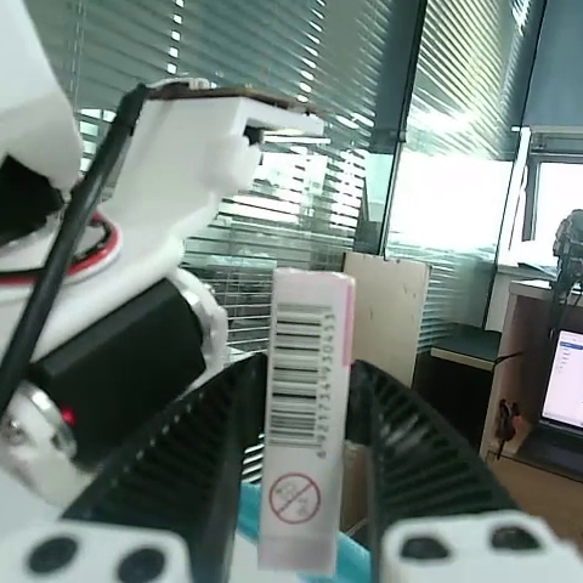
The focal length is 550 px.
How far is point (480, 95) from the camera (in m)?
1.570
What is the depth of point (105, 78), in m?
0.691
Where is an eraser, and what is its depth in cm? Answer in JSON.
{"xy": [311, 328], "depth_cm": 12.0}
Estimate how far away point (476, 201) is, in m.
1.677
